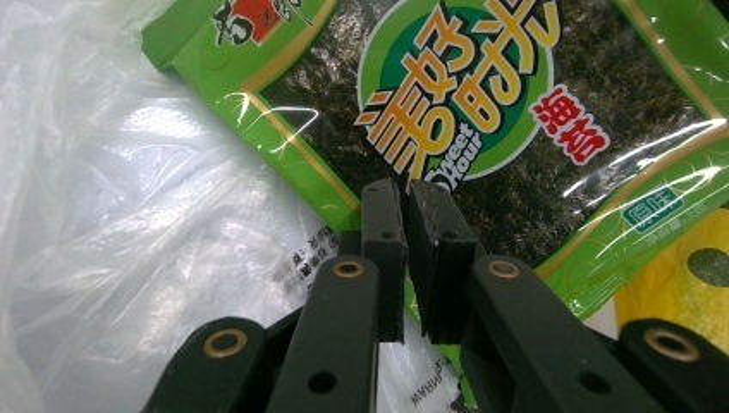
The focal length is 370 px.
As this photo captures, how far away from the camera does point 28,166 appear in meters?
0.090

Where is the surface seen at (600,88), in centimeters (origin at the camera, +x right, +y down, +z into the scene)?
(6.7, -3.3, 10.5)

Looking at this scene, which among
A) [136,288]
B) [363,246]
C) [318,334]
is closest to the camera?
[318,334]

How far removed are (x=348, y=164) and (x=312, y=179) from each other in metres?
0.010

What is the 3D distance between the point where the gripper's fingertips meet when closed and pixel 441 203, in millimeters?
27

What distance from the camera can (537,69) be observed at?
0.105 m

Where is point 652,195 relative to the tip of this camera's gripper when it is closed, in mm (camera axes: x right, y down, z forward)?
(79, -5, 2)

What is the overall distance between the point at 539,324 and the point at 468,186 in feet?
0.192

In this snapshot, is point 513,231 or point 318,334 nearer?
point 318,334

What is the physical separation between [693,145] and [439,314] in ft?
0.304

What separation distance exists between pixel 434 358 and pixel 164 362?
79 mm

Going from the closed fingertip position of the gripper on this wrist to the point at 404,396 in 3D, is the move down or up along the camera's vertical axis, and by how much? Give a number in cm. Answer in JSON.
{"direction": "down", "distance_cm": 5.6}

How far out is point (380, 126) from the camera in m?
0.102

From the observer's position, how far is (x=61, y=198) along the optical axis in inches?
3.60

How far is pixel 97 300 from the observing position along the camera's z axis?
9.0 centimetres

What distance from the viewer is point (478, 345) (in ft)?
0.220

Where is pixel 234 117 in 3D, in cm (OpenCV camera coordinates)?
(-3.3, -2.2, 9.4)

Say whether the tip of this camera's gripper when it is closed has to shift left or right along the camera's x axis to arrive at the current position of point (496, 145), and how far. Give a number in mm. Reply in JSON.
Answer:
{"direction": "right", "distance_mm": 28}

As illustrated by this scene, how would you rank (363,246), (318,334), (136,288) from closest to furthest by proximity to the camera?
(318,334), (363,246), (136,288)

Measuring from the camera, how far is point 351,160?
3.92 inches

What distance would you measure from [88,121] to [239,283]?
58mm

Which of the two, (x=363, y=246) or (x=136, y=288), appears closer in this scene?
(x=363, y=246)

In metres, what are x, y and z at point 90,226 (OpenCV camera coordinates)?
(-0.069, 0.005, 0.092)

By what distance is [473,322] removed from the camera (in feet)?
0.226

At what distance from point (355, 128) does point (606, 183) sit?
74 millimetres

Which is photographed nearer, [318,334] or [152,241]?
[318,334]

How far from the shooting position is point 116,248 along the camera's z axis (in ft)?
0.306
